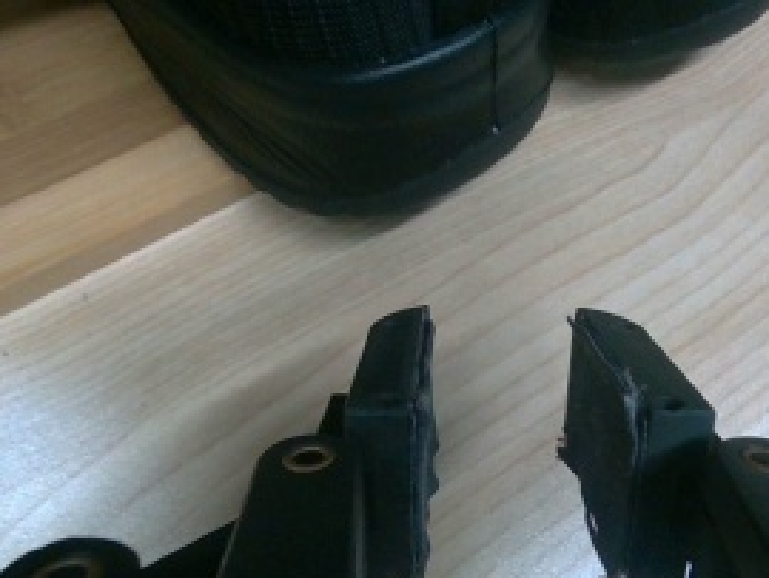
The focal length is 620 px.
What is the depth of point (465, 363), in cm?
15.4
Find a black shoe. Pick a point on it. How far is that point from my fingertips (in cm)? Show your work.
Where the fingertips would meet: pixel (471, 315), depth ≈ 10.8 cm
Black shoe: pixel (357, 98), depth ≈ 11.5 cm
Ahead = object depth − fingertip depth = 11.5 − 10.8 = 0.7 cm
Right of the fingertips ≈ -2.1 cm
Down from the fingertips ≈ -4.1 cm
Distance = √(ahead² + right² + down²) = √(0.7² + (-2.1)² + (-4.1)²) = 4.7 cm
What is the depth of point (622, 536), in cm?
8.0
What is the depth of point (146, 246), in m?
0.156
